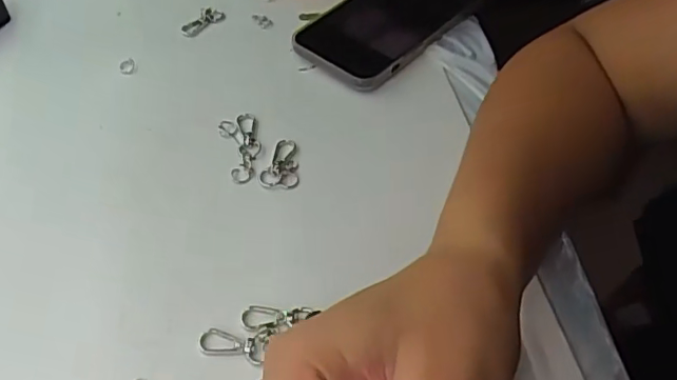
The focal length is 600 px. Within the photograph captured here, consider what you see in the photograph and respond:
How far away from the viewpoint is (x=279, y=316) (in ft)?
1.036

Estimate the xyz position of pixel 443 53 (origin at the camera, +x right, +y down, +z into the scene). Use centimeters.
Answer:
(7.7, -10.1, 44.6)

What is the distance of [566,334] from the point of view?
313mm

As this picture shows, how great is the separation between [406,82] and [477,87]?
4.9 centimetres

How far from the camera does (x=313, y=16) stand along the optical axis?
0.473 meters

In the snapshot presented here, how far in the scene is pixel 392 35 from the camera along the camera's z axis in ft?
1.458

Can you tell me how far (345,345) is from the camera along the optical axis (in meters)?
0.184

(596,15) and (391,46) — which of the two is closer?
(596,15)

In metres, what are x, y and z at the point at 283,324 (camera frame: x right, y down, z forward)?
(-0.029, 0.071, 0.315)

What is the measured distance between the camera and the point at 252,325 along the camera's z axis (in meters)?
0.315

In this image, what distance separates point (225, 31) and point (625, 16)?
0.292 meters

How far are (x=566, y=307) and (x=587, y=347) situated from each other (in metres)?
0.021

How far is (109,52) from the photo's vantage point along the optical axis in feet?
1.478

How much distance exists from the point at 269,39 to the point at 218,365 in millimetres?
272

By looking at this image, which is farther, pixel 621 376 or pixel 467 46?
pixel 467 46

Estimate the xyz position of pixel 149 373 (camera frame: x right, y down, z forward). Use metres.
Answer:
(-0.096, 0.093, 0.299)

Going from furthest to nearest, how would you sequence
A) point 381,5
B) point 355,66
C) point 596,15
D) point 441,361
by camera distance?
1. point 381,5
2. point 355,66
3. point 596,15
4. point 441,361

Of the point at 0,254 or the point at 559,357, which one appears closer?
the point at 559,357

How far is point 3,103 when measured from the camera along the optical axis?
0.423m

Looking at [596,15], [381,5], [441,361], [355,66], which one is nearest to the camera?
[441,361]

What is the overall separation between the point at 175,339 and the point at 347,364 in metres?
0.161

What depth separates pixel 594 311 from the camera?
0.319 meters

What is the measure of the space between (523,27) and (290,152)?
88.7cm
